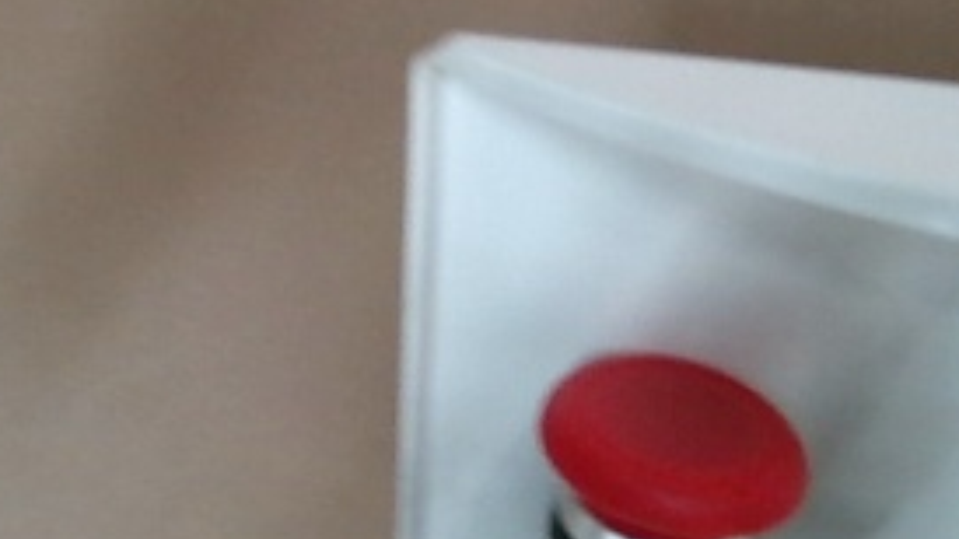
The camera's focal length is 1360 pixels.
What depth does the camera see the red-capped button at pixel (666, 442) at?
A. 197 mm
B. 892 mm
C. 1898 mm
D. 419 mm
A
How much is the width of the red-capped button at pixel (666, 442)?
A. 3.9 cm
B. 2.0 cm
A
